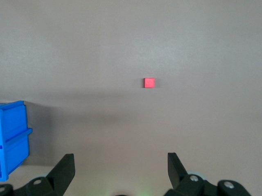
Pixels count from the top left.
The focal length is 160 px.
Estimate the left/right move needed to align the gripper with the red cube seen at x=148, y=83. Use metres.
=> 0.078 metres to the right, approximately.
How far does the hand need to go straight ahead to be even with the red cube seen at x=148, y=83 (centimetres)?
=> Close to 43.0 centimetres.
